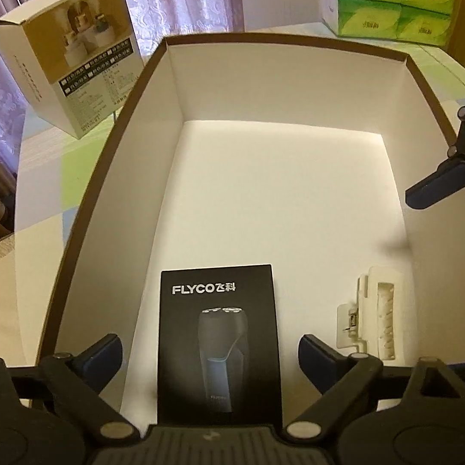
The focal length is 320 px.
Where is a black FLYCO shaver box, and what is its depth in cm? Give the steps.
Pixel: (219, 363)
Edges: (158, 349), (278, 346)
Span in pixels = √((278 − 158)² + (349 − 346)²) = 120 px
Physical span ≈ 7.9 cm
Distance = focal length × physical span ÷ span in pixels = 320 × 7.9 ÷ 120 = 21.1 cm
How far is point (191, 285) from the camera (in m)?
0.223
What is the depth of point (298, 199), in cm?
29.7
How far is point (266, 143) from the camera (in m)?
0.332
